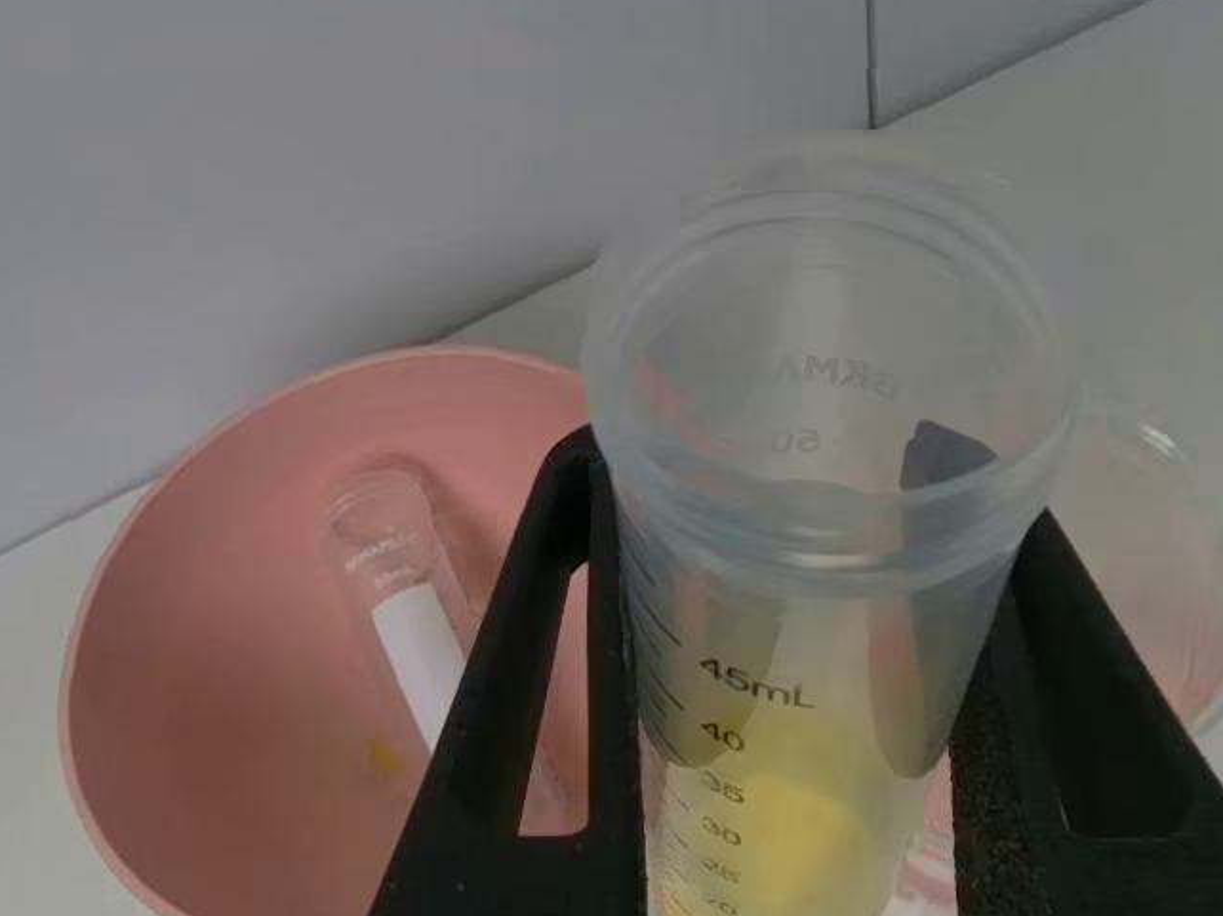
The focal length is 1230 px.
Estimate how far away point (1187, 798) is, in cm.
8.0
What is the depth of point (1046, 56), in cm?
43.6
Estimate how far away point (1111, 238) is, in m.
0.391
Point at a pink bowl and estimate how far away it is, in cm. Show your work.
Pixel: (223, 777)
Edge pixels: (156, 911), (404, 350)
Size in the image = sqrt((404 - 156)^2 + (911 - 350)^2) = 613 px
True size: about 14.2 cm
Depth = focal length * true size / size in the image = 1230 * 14.2 / 613 = 28.5 cm
